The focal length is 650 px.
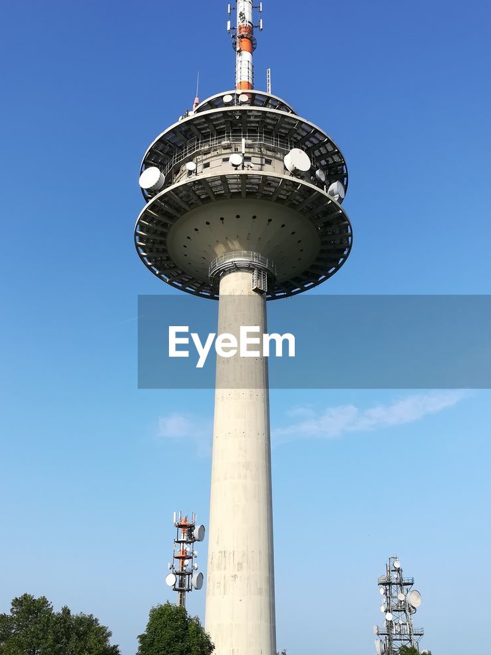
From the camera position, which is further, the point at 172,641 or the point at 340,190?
the point at 340,190

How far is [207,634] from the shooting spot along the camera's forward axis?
101 feet

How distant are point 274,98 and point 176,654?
108ft

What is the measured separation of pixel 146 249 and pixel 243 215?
8286 mm

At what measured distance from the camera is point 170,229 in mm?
43125

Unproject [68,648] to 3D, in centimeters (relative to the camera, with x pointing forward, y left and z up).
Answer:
(3607, 1003, -1813)

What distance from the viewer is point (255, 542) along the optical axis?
1363 inches

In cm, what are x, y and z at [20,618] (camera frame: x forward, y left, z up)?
(3707, 1309, -1690)

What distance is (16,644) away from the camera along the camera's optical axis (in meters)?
35.2

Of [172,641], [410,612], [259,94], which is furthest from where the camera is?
[410,612]

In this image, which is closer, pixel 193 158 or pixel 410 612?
pixel 193 158

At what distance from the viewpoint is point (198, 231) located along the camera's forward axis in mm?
41967

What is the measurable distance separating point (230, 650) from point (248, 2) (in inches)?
1722

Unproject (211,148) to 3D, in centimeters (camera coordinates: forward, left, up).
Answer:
(4175, 221, 1147)

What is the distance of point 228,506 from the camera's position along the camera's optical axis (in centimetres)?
3532

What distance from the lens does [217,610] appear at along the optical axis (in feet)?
110

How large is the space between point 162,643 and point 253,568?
7.03 m

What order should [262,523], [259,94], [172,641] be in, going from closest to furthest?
1. [172,641]
2. [262,523]
3. [259,94]

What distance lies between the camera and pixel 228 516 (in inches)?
1383

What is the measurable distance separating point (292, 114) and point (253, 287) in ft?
37.1

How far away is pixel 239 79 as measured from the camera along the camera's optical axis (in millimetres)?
45942

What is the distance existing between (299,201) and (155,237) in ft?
34.2
